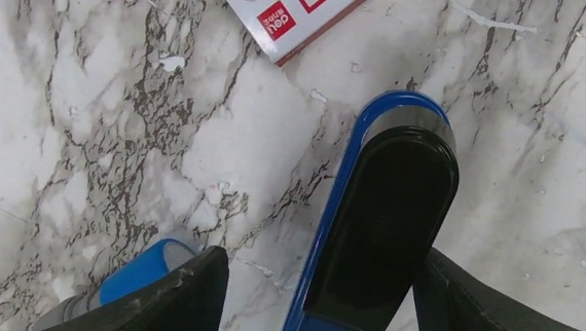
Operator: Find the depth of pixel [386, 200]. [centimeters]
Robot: 11.2 cm
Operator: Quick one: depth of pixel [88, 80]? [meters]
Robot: 0.186 m
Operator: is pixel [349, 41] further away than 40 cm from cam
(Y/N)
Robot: N
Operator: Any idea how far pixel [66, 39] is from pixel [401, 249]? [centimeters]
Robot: 15.2 cm
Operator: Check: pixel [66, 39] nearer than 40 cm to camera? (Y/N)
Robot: Y
